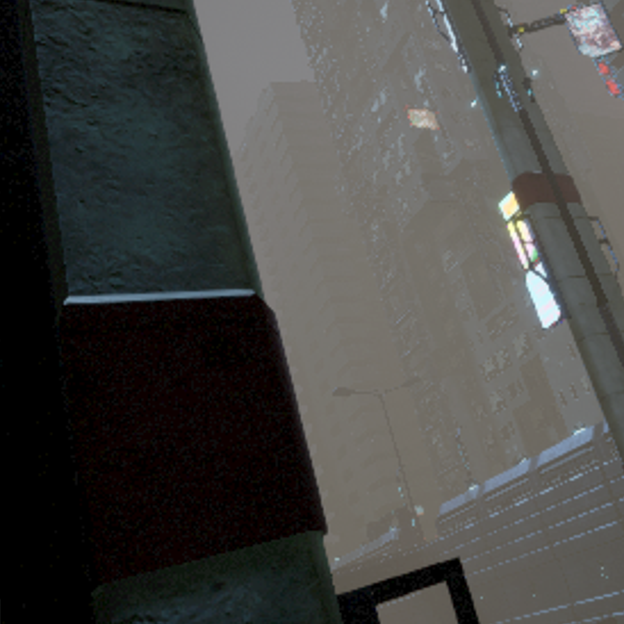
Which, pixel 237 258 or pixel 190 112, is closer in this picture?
pixel 237 258

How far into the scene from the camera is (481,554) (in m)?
45.4

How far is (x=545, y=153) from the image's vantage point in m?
22.0

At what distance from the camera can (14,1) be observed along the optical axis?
378 centimetres

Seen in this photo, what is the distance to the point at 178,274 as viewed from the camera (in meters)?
3.47

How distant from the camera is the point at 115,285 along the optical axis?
11.0ft

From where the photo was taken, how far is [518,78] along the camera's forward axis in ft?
76.7

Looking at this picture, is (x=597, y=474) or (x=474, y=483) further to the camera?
(x=474, y=483)

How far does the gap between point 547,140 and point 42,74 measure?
21.2 m

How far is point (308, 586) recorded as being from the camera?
302 centimetres

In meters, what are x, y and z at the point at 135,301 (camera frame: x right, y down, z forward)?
(-0.70, -0.05, 3.31)

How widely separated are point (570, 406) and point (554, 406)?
5291 mm

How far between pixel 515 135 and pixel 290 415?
20515 mm

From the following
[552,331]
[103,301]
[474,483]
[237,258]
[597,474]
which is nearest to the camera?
[103,301]

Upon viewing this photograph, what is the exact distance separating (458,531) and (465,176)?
3150 cm

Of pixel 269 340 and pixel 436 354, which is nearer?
pixel 269 340

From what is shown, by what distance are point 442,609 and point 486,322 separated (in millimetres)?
26154

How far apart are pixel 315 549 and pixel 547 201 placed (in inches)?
773

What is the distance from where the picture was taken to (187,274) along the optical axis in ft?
11.4

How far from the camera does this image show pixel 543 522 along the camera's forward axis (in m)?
39.9

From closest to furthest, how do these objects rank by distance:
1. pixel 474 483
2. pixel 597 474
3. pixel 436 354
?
1. pixel 597 474
2. pixel 474 483
3. pixel 436 354

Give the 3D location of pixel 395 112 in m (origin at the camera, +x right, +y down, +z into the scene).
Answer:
(8.99, -20.50, 74.03)

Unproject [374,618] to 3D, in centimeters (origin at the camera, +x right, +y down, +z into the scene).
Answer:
(31, 139, 335)
